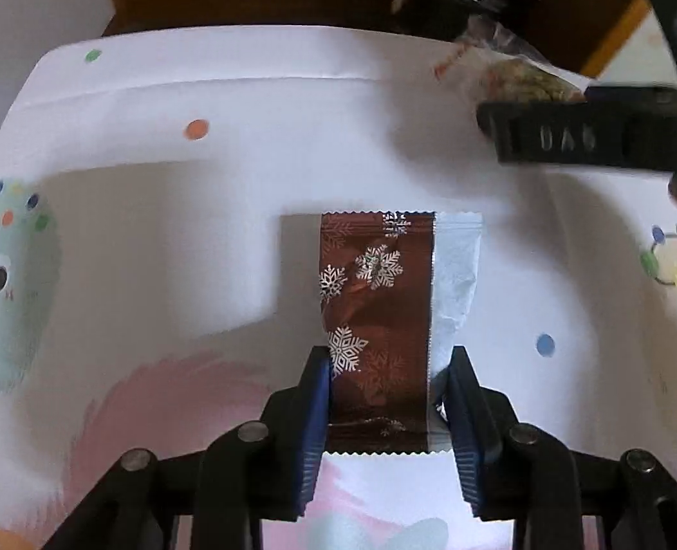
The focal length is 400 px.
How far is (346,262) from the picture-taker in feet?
0.397

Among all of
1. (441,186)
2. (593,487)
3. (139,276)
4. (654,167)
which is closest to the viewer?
(593,487)

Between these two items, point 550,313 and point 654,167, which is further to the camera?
point 550,313

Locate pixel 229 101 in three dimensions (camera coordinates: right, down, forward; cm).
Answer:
(-6.2, -9.5, 19.9)

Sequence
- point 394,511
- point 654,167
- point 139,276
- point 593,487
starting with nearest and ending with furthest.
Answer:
1. point 593,487
2. point 654,167
3. point 394,511
4. point 139,276

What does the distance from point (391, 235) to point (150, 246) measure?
0.116 metres

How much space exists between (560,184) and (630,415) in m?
0.141

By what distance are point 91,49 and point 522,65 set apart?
0.297 m

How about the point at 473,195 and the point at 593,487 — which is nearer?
the point at 593,487

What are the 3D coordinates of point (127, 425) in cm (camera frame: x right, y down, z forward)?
(-9.3, 6.5, 14.5)

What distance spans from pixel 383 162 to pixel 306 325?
0.090 m

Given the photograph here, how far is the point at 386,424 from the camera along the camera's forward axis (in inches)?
4.53

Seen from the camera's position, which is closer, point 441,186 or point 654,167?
point 654,167

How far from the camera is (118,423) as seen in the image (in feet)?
0.476

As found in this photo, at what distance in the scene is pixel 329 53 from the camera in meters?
0.215

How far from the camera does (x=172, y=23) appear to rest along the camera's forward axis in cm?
113.1

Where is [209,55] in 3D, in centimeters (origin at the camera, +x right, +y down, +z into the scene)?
(-8.3, -13.3, 20.9)

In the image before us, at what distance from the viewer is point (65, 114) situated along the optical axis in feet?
0.622

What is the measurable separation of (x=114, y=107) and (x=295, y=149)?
0.388ft

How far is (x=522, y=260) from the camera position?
18.4 centimetres

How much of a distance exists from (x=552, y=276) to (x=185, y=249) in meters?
0.180

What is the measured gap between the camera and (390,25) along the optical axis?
0.985m

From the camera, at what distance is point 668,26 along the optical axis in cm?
8.4
